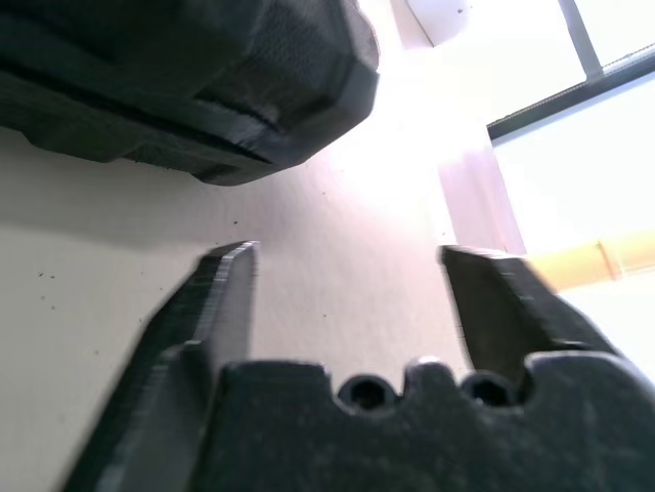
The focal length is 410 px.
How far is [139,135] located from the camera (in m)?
0.084

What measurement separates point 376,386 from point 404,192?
20.1 centimetres

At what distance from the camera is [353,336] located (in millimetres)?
163

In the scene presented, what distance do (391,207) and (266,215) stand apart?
106 mm

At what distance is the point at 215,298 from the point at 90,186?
0.155 feet

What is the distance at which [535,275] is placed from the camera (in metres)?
0.078

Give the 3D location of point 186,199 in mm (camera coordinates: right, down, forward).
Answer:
(-39, -13, 117)

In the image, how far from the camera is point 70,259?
0.287 feet

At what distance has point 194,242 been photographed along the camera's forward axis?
11.4 cm

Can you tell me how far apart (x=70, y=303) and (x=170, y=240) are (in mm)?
29

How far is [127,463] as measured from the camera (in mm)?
52

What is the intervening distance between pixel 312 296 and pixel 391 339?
57 mm

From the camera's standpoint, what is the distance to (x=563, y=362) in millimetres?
62

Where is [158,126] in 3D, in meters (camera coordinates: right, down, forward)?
(-0.034, -0.024, 0.082)

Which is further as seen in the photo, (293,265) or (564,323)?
(293,265)

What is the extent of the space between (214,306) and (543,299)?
0.058m

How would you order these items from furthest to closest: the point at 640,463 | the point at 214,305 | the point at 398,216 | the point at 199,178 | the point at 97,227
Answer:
the point at 398,216 → the point at 199,178 → the point at 97,227 → the point at 214,305 → the point at 640,463

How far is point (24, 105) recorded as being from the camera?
73 mm

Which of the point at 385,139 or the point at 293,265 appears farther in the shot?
the point at 385,139

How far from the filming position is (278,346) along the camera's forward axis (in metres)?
0.128

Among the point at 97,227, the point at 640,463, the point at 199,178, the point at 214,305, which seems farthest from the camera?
the point at 199,178

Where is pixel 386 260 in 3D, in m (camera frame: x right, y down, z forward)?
(0.033, 0.009, 0.203)
